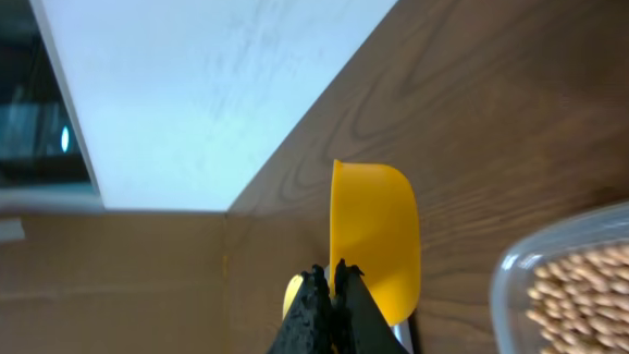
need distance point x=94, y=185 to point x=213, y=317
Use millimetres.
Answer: about 494 millimetres
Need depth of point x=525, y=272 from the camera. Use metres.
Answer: about 0.175 metres
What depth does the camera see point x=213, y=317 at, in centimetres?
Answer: about 104.9 centimetres
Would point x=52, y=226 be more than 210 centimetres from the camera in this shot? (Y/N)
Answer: N
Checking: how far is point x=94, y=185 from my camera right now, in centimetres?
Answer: about 87.5 centimetres
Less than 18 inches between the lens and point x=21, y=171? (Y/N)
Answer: N
